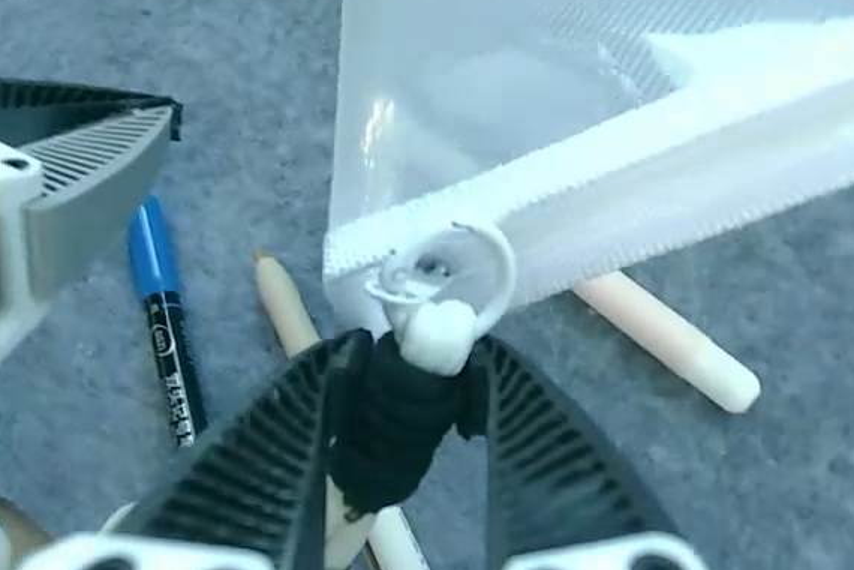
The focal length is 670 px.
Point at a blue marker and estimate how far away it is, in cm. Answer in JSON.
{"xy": [162, 309], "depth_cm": 21.1}
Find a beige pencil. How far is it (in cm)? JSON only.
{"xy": [289, 309], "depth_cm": 20.1}
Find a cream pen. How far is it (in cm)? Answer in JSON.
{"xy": [668, 338], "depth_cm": 16.6}
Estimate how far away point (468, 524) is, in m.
0.171
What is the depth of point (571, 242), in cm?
13.4
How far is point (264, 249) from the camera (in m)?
0.217
